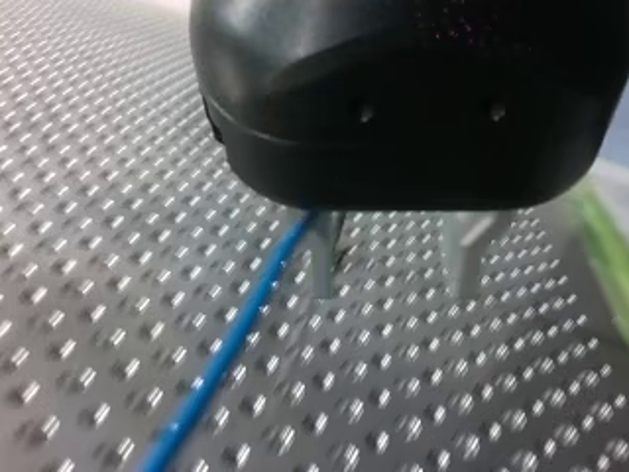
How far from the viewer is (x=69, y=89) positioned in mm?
383

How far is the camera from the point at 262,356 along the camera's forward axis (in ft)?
0.669

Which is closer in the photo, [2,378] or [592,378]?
[2,378]

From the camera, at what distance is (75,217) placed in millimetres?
252

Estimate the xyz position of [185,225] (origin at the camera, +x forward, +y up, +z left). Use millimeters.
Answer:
(270, 5, 57)

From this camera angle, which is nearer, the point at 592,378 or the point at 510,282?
the point at 592,378

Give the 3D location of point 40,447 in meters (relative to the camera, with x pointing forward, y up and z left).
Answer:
(0.152, -0.053, 0.068)

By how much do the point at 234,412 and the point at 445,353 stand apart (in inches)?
3.71

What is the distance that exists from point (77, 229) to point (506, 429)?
180 millimetres

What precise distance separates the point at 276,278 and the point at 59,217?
90 millimetres

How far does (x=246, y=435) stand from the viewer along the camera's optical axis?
0.172 metres

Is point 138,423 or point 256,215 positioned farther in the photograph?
point 256,215

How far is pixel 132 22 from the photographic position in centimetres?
58.8

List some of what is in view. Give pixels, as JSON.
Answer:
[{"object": "cable", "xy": [227, 345]}]

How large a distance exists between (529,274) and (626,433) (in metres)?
0.118

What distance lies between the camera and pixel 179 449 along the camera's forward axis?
0.162 metres

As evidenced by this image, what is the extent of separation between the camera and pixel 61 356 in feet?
0.593

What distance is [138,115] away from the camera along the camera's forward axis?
376 millimetres
